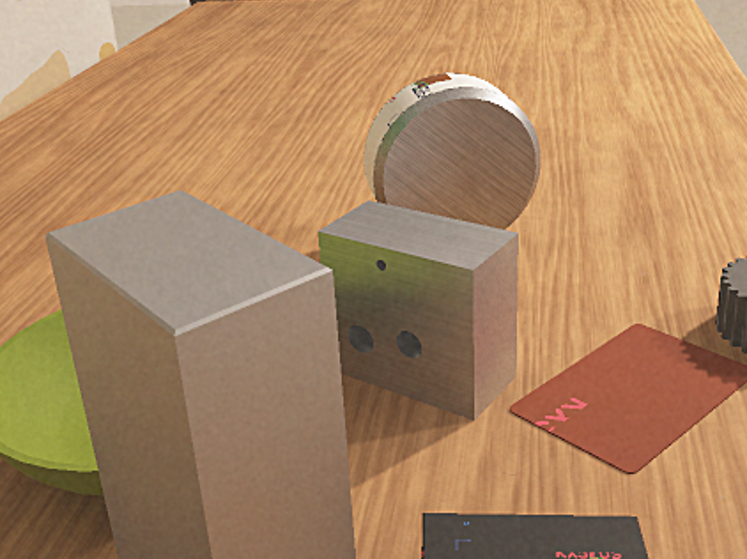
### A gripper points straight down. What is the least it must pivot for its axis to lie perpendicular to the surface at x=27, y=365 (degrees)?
60

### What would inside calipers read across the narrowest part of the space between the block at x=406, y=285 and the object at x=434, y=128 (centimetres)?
6.8

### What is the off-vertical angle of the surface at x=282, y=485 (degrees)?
0

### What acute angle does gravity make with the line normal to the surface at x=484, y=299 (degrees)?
90

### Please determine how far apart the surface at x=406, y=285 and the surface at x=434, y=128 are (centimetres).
12.5

